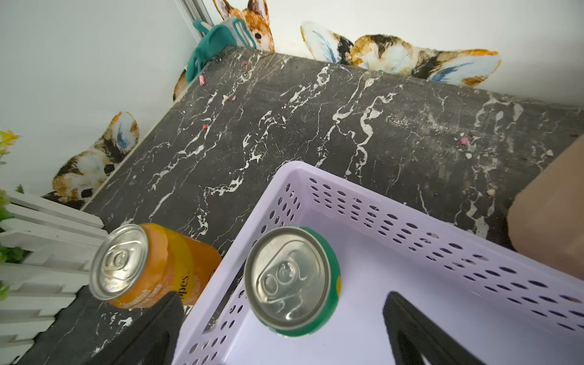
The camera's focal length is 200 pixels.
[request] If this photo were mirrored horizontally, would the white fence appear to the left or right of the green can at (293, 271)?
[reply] right
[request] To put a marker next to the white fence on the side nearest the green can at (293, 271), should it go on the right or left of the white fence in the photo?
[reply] right
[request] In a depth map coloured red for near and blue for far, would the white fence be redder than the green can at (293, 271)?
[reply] no
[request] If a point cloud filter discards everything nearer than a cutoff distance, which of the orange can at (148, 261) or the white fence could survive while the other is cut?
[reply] the white fence
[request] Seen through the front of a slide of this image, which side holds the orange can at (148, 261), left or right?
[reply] left
